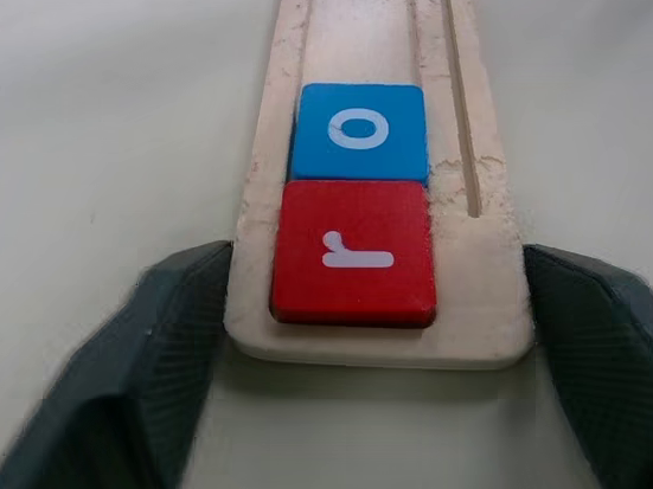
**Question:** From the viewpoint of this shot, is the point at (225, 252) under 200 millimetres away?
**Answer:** Yep

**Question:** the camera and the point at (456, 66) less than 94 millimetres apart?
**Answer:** Nope

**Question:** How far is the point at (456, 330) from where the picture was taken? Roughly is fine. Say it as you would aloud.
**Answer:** Ninety millimetres

